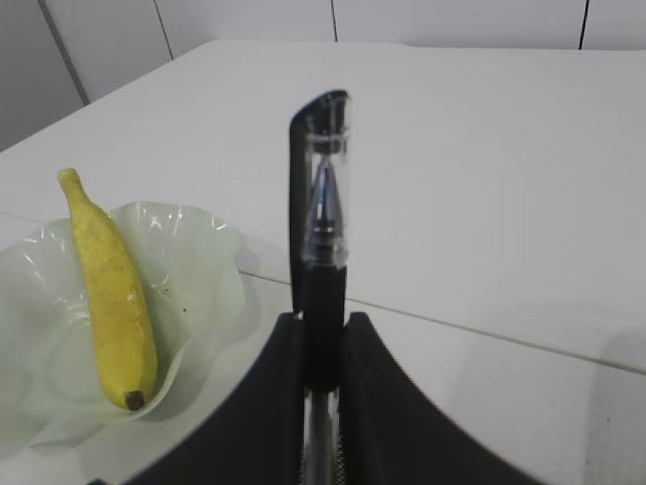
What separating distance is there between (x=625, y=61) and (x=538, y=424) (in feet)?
1.923

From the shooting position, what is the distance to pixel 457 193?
1.540ft

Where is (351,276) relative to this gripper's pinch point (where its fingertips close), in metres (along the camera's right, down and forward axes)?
(0.022, 0.017, 0.274)

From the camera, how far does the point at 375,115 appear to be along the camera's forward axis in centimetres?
63.8

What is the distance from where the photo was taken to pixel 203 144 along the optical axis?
0.631m

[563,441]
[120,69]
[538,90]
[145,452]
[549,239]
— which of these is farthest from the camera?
[120,69]

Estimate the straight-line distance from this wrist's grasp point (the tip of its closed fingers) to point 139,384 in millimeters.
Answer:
209

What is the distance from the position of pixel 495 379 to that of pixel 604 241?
0.164 meters

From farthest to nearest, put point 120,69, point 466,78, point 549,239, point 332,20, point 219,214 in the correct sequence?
point 120,69 → point 332,20 → point 466,78 → point 219,214 → point 549,239

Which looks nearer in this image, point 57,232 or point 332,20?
point 57,232

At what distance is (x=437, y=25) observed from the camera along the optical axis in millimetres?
813

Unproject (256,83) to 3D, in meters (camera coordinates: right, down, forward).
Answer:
(-0.109, -0.224, 0.794)

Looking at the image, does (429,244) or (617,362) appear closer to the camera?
(617,362)

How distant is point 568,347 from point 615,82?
1.469ft

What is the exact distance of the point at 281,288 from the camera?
1.294 feet

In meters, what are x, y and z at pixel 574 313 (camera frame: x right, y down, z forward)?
(0.167, 0.061, 0.335)

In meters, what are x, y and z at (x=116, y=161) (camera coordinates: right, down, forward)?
(-0.263, -0.078, 0.627)

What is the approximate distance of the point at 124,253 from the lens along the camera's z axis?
1.287 ft

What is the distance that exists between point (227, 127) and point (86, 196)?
0.966ft

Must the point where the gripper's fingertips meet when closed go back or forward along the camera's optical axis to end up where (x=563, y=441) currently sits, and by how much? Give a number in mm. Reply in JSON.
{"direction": "forward", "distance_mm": 145}

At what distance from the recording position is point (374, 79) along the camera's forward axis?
740 millimetres

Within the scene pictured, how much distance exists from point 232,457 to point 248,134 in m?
0.598

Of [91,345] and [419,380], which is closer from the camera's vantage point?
[419,380]

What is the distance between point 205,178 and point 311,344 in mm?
473

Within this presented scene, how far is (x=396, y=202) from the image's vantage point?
471 millimetres

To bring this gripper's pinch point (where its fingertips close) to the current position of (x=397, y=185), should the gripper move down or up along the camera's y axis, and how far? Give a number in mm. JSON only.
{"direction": "up", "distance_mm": 63}

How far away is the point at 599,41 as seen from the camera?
724 millimetres
